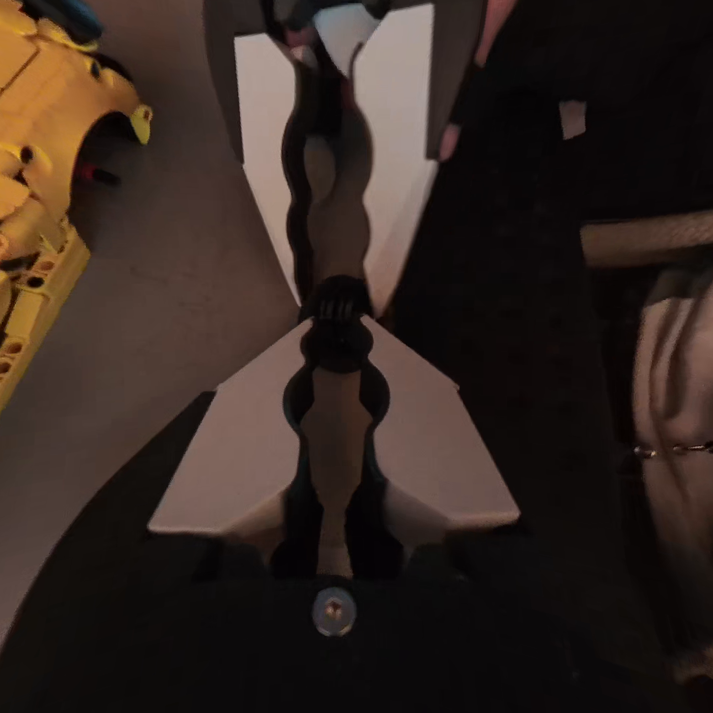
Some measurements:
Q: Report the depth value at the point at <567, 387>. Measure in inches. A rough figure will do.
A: The point at <567, 387> appears at a camera distance of 7 inches.
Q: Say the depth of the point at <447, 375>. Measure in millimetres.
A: From the viewpoint of this photo, the point at <447, 375> is 165 millimetres away.
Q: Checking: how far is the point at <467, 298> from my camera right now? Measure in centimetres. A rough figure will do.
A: Measured from the camera, the point at <467, 298> is 18 centimetres away.
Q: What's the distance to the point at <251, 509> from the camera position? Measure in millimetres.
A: The estimated depth of the point at <251, 509> from the camera is 66 millimetres.
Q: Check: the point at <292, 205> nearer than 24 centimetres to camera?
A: yes
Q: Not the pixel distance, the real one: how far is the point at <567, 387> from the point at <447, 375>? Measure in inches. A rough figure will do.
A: The real-world distance between the point at <567, 387> and the point at <447, 375> is approximately 2 inches.
